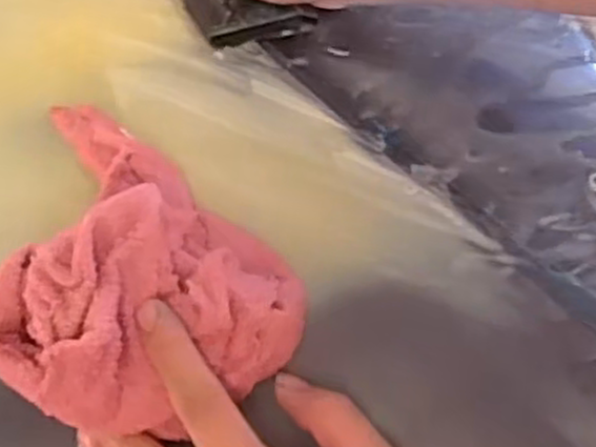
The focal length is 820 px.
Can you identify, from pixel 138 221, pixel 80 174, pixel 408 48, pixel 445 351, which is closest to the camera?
pixel 138 221

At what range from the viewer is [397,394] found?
376 mm

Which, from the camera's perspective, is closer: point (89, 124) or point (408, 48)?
point (89, 124)

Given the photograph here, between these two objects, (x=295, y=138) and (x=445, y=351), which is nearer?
(x=445, y=351)

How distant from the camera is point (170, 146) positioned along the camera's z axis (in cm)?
43.9

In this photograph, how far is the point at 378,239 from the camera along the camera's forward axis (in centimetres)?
40.8

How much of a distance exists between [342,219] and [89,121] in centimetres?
14.7

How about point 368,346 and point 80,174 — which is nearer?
point 368,346

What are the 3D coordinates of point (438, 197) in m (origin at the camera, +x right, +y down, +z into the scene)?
(0.072, -0.013, 0.422)

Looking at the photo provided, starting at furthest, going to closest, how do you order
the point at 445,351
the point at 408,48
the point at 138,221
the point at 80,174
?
the point at 408,48 → the point at 80,174 → the point at 445,351 → the point at 138,221

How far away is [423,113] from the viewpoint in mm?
469

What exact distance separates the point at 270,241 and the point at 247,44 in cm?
12.9

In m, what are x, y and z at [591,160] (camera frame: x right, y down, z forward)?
(0.163, -0.035, 0.465)

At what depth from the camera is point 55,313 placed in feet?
1.089

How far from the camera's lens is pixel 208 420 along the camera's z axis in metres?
0.322

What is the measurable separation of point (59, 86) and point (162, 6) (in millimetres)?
78

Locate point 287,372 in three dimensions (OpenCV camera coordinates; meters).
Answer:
(-0.005, 0.067, 0.373)

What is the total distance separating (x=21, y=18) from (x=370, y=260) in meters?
0.261

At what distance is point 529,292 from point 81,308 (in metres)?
0.209

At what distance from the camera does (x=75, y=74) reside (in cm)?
46.5

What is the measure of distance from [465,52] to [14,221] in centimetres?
28.1

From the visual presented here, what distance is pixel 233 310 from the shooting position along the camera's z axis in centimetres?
34.6

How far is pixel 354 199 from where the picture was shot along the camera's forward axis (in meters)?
0.415
